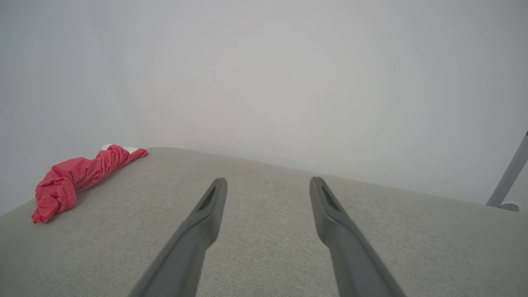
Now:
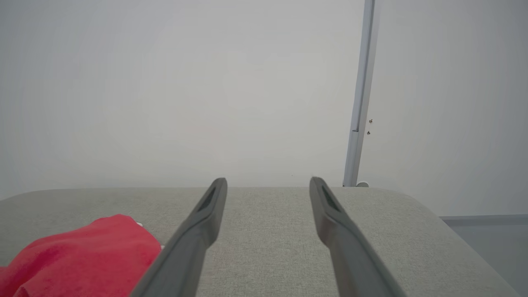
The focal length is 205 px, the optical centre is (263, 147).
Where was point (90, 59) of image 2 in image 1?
[218, 27]
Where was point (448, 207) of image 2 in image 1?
out of view
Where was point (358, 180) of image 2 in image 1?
[505, 200]
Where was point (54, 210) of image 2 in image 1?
[180, 169]
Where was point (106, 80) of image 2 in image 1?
[229, 49]
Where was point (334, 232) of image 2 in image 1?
on the gripper
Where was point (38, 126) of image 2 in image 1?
[167, 89]
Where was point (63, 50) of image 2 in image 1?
[195, 17]
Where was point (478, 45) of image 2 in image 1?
out of view
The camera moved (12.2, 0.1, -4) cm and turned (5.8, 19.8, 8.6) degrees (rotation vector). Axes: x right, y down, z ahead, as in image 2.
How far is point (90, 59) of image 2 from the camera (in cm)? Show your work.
In image 1: (218, 27)
Lens distortion: too large to triangulate
Depth by eye ≈ 54.6 cm
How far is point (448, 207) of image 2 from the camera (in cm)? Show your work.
In image 1: out of view, so can't triangulate
Depth by eye ≈ 77.1 cm
